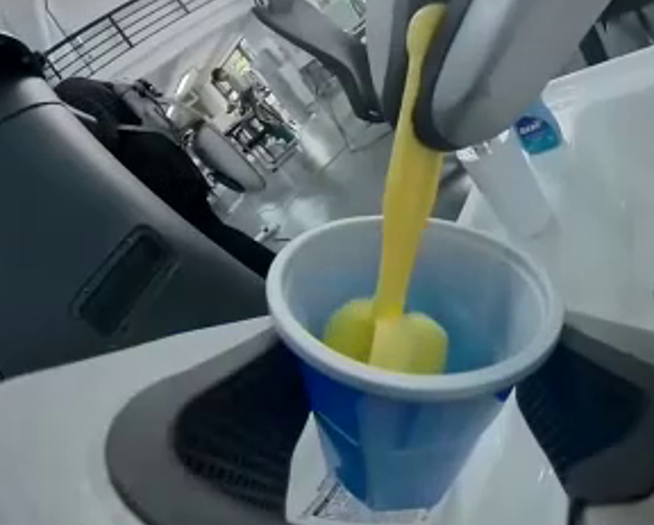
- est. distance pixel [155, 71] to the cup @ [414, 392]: 6074 mm
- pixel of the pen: not in this picture
